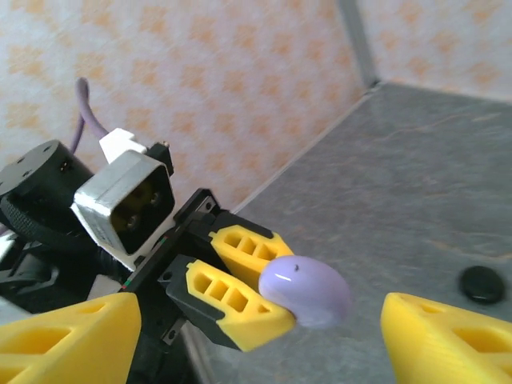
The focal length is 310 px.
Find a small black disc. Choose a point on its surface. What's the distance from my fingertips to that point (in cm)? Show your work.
Where the fingertips would meet: at (260, 307), depth ≈ 9.3 cm
Small black disc: at (482, 282), depth ≈ 38.1 cm
Forward = object depth - fingertip depth = 38.1 - 9.3 = 28.8 cm
Right of the fingertips ≈ 27.5 cm
Down from the fingertips ≈ 8.0 cm
Straight-line distance = √(forward² + right² + down²) = √(28.8² + 27.5² + 8.0²) = 40.6 cm
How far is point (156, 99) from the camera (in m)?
0.64
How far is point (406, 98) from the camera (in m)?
0.71
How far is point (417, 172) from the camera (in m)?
0.56
